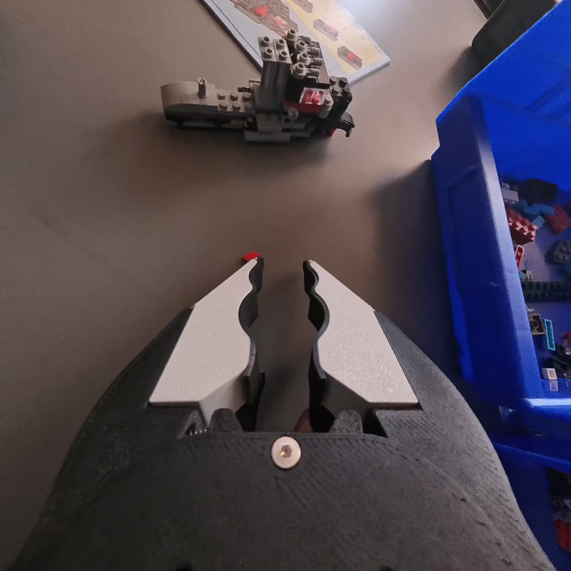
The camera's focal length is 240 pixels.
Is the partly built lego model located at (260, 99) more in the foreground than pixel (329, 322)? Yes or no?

No

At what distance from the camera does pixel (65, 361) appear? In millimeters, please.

Its depth is about 120 mm.

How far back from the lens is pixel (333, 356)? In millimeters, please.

Close to 77 mm.

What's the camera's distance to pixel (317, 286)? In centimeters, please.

Estimated at 11.0 cm.

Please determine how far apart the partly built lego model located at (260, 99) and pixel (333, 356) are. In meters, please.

It comes to 0.166 m.

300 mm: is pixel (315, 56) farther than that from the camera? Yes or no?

No

